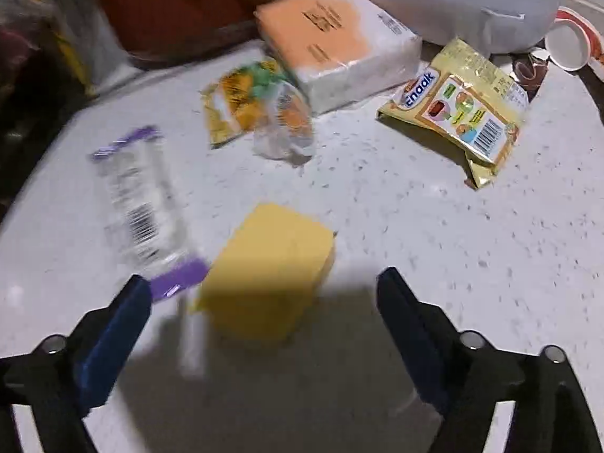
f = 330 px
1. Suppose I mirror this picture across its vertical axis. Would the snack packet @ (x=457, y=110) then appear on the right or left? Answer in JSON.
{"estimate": "left"}
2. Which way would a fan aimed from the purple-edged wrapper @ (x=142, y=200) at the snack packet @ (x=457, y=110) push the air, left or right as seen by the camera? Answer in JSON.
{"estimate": "right"}
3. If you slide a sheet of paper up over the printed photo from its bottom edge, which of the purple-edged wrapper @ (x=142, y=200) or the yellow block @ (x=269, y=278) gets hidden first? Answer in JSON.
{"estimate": "the yellow block"}
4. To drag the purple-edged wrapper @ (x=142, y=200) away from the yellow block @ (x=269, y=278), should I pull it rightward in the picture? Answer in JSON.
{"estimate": "no"}
